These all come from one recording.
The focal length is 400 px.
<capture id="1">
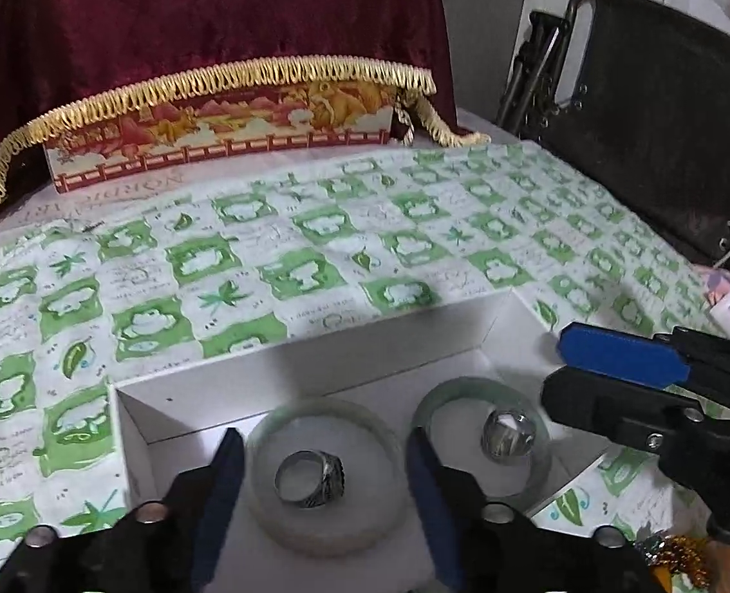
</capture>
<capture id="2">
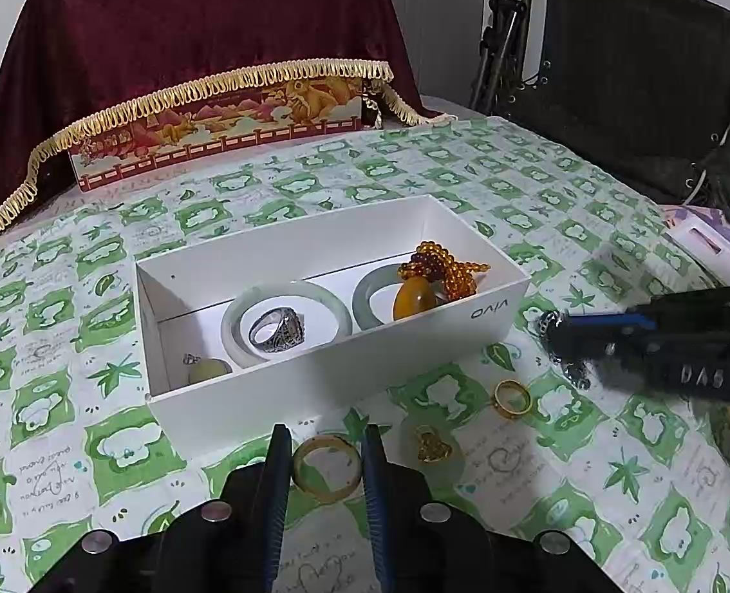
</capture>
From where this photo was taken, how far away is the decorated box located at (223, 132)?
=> 45.3 centimeters
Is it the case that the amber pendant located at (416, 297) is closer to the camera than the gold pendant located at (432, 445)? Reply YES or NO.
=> NO
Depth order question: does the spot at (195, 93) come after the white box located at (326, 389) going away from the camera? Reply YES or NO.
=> YES
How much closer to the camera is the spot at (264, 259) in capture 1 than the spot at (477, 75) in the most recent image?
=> 51.3 centimeters
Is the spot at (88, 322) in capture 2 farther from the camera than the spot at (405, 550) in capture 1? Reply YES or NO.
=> YES
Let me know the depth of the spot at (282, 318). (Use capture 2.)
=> 19.7 centimeters
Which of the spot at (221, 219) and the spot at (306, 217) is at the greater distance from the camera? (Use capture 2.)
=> The spot at (221, 219)
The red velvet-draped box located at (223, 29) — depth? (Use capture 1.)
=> 29.7 centimeters
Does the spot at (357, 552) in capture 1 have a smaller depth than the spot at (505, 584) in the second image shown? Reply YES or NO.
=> NO
